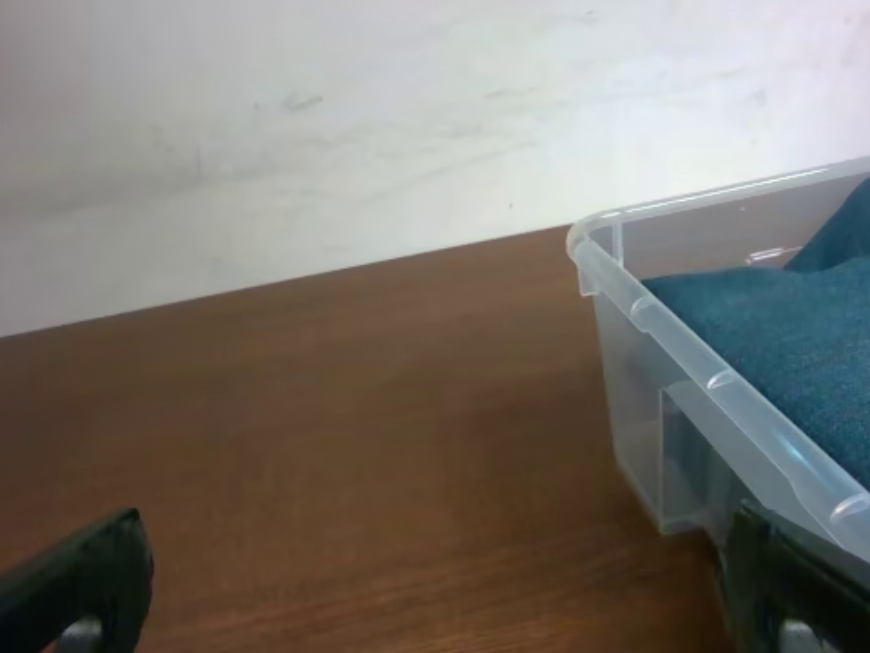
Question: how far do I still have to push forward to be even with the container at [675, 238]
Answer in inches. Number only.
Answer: 9.9

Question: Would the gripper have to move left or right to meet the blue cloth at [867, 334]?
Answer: right

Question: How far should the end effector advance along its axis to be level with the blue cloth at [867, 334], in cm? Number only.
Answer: 10.4

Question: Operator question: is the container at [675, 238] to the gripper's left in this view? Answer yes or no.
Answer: no

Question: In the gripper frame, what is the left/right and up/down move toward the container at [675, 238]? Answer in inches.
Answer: 5.2 to the right; 1.1 down

